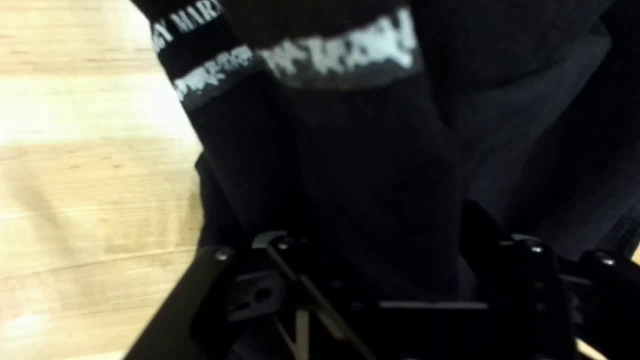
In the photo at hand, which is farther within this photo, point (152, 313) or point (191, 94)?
point (152, 313)

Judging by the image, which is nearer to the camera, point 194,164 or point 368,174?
point 368,174

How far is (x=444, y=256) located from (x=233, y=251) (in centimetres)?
6.5

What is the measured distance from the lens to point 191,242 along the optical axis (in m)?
0.17

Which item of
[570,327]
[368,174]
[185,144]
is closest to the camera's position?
[570,327]

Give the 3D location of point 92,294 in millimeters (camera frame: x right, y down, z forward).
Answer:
(-107, 54, 172)

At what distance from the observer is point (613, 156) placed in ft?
0.47

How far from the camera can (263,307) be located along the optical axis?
11.5 cm

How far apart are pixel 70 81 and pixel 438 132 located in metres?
0.14

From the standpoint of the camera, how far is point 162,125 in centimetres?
15.6

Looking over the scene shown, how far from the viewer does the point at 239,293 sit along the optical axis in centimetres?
11.0

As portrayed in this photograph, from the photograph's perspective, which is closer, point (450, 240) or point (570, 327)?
point (570, 327)

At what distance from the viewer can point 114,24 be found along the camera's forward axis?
143 mm

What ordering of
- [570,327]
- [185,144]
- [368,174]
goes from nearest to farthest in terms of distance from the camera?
[570,327], [368,174], [185,144]

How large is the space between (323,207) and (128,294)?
116 mm

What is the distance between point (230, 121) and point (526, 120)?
0.10m

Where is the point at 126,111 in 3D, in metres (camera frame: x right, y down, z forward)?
(-0.080, -0.029, 0.152)

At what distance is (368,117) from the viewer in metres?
0.09

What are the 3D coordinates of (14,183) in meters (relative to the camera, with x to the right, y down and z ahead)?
(-0.127, 0.002, 0.153)

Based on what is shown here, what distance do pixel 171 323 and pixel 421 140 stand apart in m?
0.07

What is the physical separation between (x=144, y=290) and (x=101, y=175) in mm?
59

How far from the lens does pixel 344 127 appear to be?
3.71 inches

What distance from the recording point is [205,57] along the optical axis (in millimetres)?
114
